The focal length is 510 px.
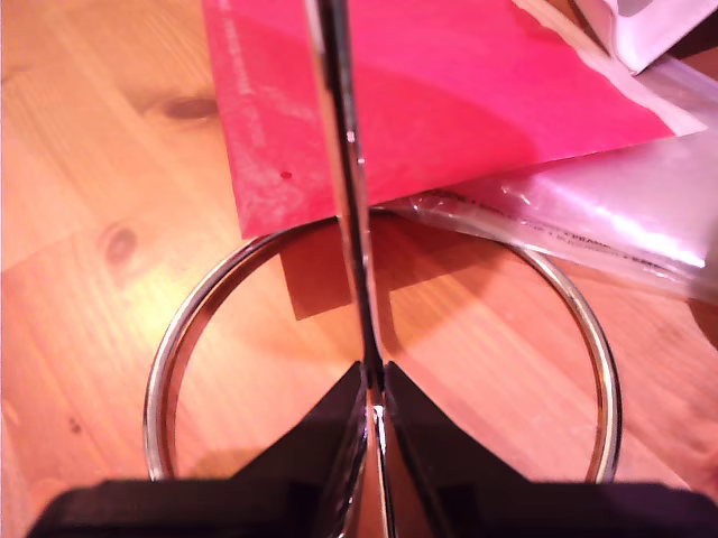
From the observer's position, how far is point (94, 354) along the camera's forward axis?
0.548 feet

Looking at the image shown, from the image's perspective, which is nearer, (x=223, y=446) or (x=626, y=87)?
(x=223, y=446)

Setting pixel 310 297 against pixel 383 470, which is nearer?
pixel 383 470

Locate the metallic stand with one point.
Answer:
(349, 202)

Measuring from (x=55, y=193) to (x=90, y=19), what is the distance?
0.489 ft

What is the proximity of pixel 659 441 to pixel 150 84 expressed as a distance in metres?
0.261

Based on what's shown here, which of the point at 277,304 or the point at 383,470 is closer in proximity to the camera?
the point at 383,470

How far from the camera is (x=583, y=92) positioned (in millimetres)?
206

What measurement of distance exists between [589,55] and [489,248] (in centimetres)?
11.1

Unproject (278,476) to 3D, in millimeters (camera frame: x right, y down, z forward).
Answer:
(-14, 32, 79)

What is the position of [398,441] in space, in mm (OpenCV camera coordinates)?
(6, 34, 101)

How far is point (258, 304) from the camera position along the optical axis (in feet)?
0.568

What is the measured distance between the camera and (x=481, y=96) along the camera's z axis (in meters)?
0.210

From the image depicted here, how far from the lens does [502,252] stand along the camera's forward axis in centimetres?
17.6

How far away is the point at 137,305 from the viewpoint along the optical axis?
177 mm

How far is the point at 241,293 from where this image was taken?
17.6 cm

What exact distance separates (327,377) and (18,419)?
0.313 feet

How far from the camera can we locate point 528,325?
15.9cm
